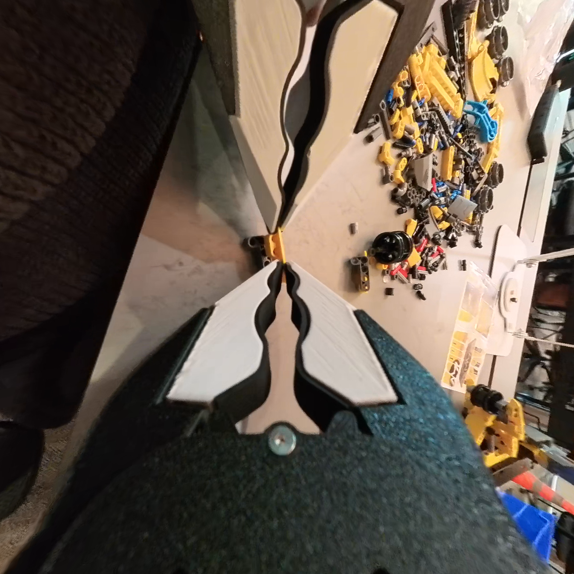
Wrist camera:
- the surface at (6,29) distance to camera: 70 mm
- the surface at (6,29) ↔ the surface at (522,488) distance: 5202 mm
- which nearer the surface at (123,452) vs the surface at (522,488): The surface at (123,452)
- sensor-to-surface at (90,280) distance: 125 mm
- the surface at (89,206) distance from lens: 114 mm
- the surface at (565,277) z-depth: 2922 mm
